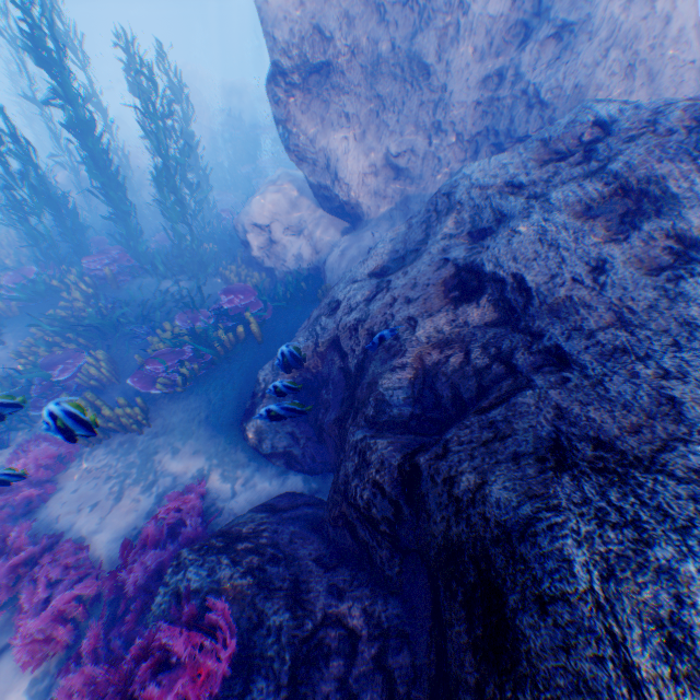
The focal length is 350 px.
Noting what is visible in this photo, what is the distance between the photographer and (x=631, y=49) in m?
6.39

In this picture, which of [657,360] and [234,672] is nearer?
[657,360]

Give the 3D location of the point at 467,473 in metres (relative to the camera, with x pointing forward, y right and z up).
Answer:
(2.70, 0.91, -0.95)

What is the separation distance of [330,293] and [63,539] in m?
5.97

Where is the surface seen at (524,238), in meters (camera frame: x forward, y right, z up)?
(4.42, 2.20, 1.40)

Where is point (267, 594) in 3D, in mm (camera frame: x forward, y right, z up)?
(3668, -865, -2562)

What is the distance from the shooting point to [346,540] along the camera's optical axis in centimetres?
402

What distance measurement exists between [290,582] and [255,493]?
2009 millimetres

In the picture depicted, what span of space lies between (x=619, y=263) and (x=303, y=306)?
6.75 m

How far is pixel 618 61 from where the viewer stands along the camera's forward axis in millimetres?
6434

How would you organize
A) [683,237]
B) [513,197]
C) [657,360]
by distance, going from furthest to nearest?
1. [513,197]
2. [683,237]
3. [657,360]

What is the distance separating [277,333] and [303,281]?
211cm

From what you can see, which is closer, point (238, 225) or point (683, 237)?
point (683, 237)

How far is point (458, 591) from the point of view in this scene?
247 cm

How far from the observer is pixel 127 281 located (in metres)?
10.5

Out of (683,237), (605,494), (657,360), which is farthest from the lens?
(683,237)

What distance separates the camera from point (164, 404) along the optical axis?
7383 millimetres

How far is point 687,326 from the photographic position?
2.95 m

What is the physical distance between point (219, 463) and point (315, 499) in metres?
1.85

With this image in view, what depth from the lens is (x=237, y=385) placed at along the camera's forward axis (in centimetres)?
724

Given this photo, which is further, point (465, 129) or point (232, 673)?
point (465, 129)

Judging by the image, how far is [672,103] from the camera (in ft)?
14.9

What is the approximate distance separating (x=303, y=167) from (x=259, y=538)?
8.58 m
